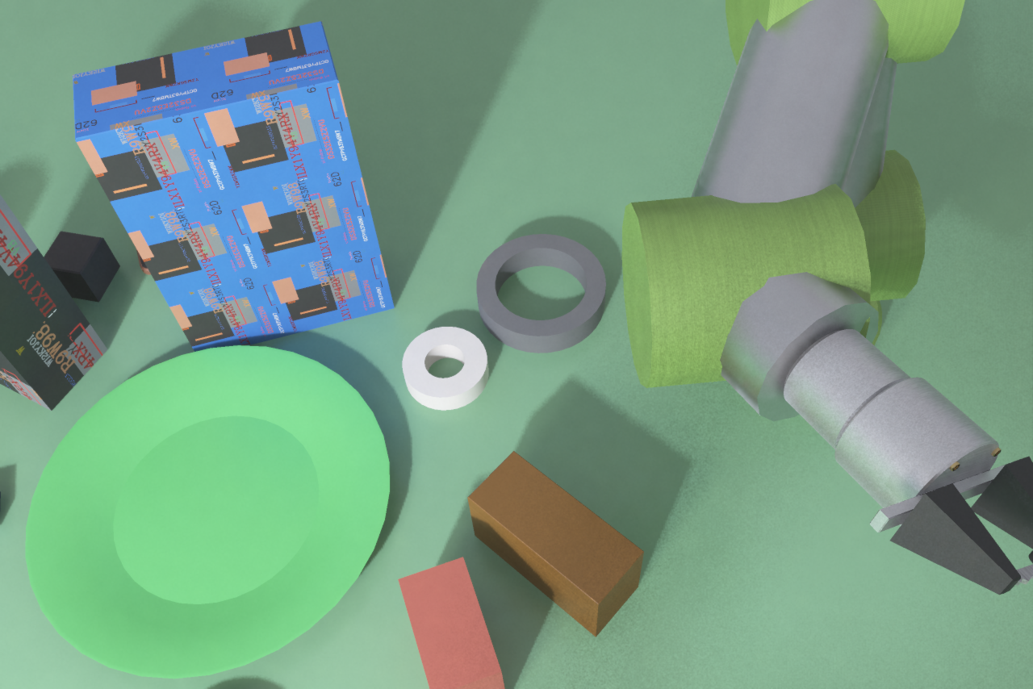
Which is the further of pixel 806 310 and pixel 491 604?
pixel 491 604

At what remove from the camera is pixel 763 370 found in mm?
497

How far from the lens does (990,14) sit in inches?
39.65

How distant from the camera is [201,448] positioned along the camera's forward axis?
0.749 meters

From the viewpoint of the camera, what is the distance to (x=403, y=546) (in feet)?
2.299

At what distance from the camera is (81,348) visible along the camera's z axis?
783mm

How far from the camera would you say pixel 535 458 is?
2.417 feet

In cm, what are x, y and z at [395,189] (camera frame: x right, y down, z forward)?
(-11.3, -14.5, 90.3)

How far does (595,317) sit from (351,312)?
20.4cm

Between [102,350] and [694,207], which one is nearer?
[694,207]

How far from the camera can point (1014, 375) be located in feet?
2.493

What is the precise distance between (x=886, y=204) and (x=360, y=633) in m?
0.459

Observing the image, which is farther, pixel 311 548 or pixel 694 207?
pixel 311 548

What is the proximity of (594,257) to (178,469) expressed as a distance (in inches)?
14.64

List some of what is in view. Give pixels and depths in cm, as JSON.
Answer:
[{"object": "box", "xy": [238, 185], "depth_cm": 66.7}]

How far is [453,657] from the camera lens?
0.585m

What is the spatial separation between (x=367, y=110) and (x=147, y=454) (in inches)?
16.10

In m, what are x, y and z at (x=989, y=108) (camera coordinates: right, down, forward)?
(0.453, -0.226, 0.929)
